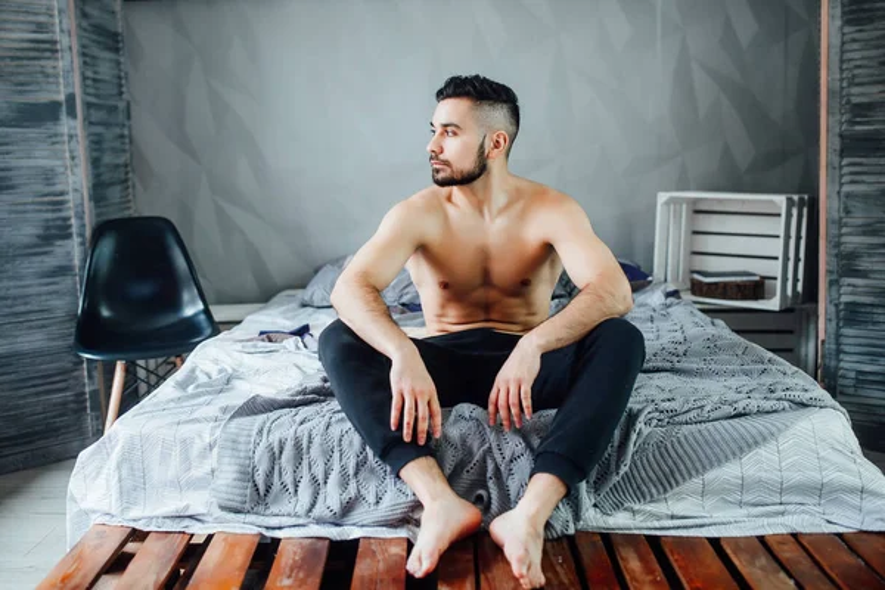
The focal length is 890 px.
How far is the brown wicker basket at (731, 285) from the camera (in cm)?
360.0
